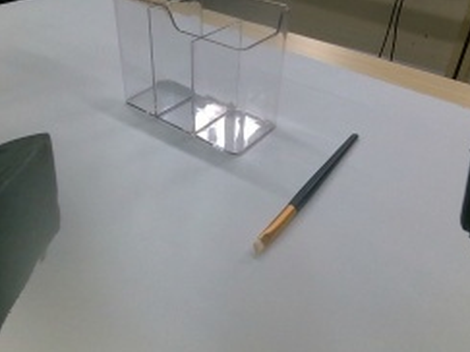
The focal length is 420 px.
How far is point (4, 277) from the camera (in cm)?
6.8
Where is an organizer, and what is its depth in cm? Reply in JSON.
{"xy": [205, 88], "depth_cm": 29.9}
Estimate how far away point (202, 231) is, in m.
0.25
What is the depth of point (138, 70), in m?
0.34
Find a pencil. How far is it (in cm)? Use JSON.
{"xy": [306, 192], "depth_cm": 27.4}
